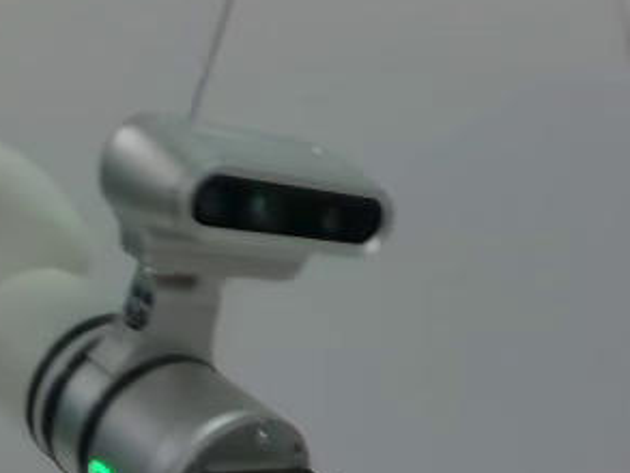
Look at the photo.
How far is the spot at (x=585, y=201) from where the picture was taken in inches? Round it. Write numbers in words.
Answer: thirty-seven inches
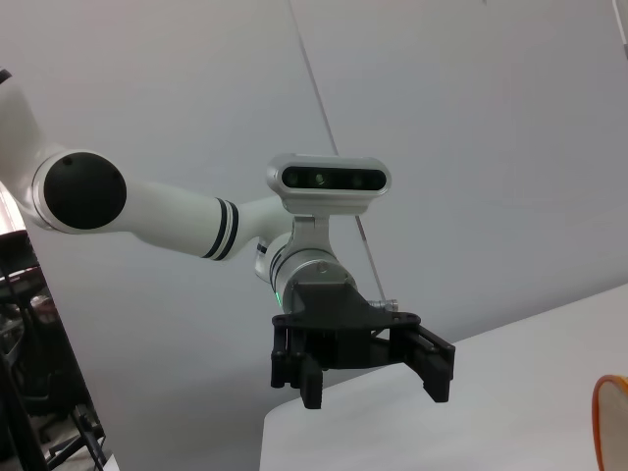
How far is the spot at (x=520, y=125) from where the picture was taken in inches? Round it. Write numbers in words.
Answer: thirty-seven inches
